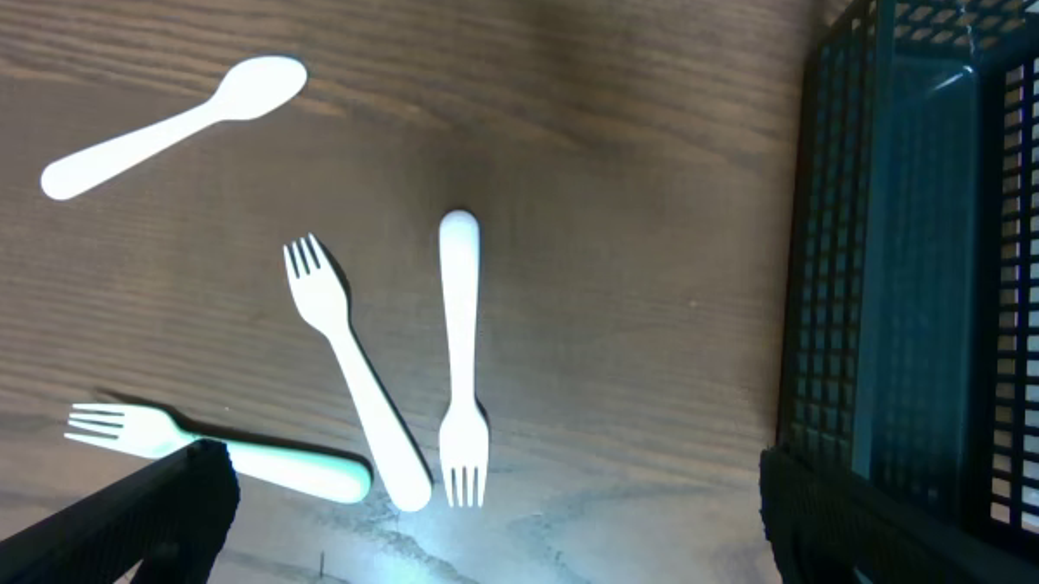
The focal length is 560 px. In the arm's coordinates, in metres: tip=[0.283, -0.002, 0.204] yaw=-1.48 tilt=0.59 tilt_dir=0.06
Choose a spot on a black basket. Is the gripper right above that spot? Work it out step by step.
Black basket: pixel (909, 366)
Spot straight below the gripper: (477, 386)
Gap right in the picture ≈ 0.239 m
Gap up in the picture ≈ 0.013 m
Picture right, in the arm's axes = (cos(yaw), sin(yaw)) = (cos(-1.48), sin(-1.48)) = (0.091, -0.996)
Picture up, in the arm's axes = (-sin(yaw), cos(yaw)) = (0.996, 0.091)
Move = gap right * picture right + gap up * picture up = 0.239 * (0.091, -0.996) + 0.013 * (0.996, 0.091) = (0.035, -0.237) m
New position = tip + move = (0.283, -0.002) + (0.035, -0.237) = (0.318, -0.239) m
Length of the move = sqrt(0.035^2 + (-0.237)^2) = 0.240 m
Lined up (within 0.02 m)? 0.240 >= 0.02, so no
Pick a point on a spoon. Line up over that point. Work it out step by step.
Spoon: pixel (264, 80)
Spot straight below the gripper: (477, 386)
Gap right in the picture ≈ -0.126 m
Gap up in the picture ≈ 0.171 m
Picture right, in the arm's axes = (cos(yaw), sin(yaw)) = (cos(-1.48), sin(-1.48)) = (0.091, -0.996)
Picture up, in the arm's axes = (-sin(yaw), cos(yaw)) = (0.996, 0.091)
Move = gap right * picture right + gap up * picture up = -0.126 * (0.091, -0.996) + 0.171 * (0.996, 0.091) = (0.159, 0.141) m
New position = tip + move = (0.283, -0.002) + (0.159, 0.141) = (0.442, 0.139) m
Length of the move = sqrt(0.159^2 + 0.141^2) = 0.213 m
Already lined up (within 0.02 m)? 0.213 >= 0.02, so no
